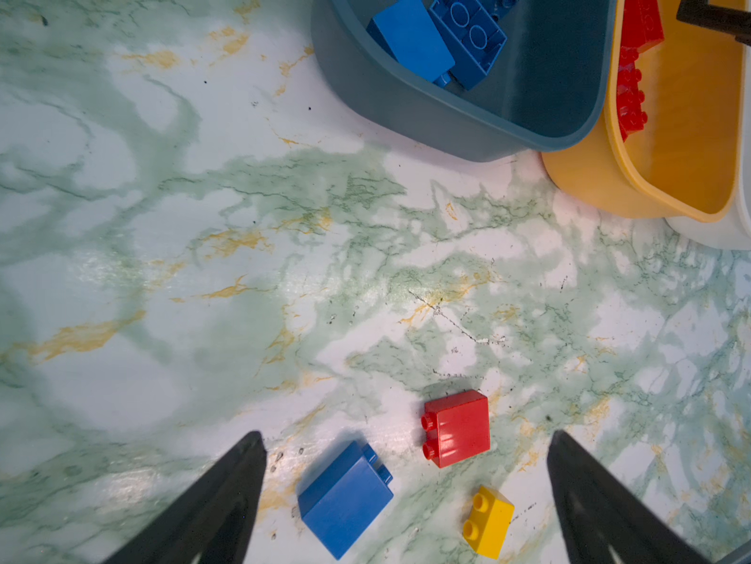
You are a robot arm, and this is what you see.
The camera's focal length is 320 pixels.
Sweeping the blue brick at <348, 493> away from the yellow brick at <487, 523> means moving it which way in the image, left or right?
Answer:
left
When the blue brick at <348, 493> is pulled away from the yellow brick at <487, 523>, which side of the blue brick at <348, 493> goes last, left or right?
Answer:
right
